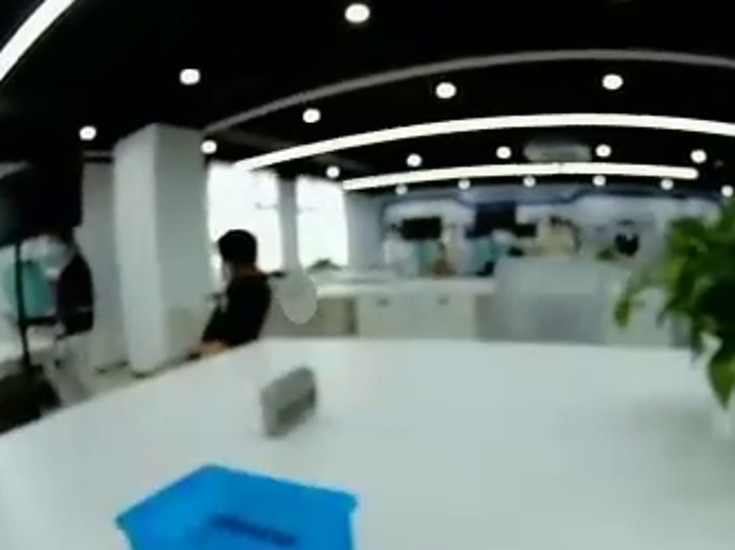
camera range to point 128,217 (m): 3.8
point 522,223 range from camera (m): 5.0
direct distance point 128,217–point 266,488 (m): 4.0
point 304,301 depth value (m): 3.5
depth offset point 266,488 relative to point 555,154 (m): -4.4
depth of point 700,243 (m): 0.5
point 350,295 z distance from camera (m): 3.1
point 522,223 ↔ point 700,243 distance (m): 4.7
